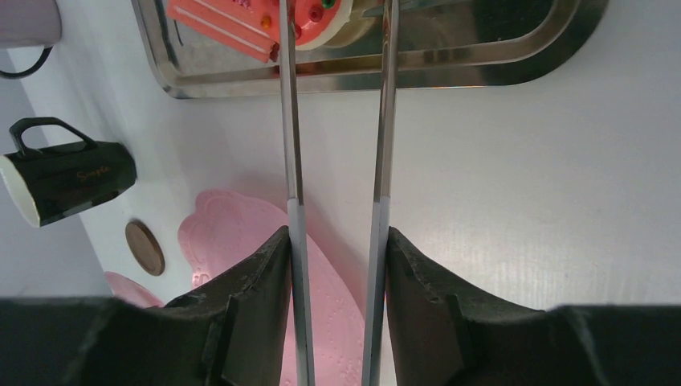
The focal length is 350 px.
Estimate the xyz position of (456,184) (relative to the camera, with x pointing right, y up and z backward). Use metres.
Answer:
(0.068, 0.005, -0.207)

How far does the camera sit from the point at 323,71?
23.0cm

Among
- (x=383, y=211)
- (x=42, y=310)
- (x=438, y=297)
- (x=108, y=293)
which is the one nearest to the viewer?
(x=42, y=310)

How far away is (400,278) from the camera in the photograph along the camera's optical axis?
0.333 ft

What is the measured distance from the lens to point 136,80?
1.206 feet

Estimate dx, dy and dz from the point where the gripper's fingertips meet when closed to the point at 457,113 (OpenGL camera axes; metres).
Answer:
(0.065, 0.061, -0.043)

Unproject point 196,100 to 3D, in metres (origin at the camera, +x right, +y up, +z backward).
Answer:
(-0.137, 0.086, -0.322)

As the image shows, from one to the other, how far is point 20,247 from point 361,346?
70.8 cm

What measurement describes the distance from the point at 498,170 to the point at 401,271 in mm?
118

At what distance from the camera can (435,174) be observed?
0.213 m

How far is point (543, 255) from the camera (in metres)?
0.193

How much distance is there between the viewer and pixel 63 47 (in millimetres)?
436

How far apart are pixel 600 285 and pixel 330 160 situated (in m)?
0.179

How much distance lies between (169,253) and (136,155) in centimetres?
14.1

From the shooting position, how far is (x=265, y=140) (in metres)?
0.287

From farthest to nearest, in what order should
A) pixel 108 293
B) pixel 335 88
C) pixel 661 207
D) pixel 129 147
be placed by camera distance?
1. pixel 108 293
2. pixel 129 147
3. pixel 335 88
4. pixel 661 207

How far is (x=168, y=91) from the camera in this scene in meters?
0.329

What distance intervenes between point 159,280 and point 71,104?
284 mm

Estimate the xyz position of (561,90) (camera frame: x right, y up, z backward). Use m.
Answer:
(0.103, 0.048, -0.161)

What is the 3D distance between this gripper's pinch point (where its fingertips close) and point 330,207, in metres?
0.124

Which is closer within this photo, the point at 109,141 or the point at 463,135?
the point at 463,135

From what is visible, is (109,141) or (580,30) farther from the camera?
(109,141)

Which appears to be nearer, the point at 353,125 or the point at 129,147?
the point at 353,125

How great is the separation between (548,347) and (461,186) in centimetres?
17.8

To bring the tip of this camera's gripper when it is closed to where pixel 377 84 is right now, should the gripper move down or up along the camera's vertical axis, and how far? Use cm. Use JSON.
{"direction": "up", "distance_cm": 8.2}

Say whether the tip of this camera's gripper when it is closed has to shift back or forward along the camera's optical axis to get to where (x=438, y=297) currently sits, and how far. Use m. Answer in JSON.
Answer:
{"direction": "back", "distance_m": 0.073}

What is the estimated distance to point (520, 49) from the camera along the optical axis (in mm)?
160
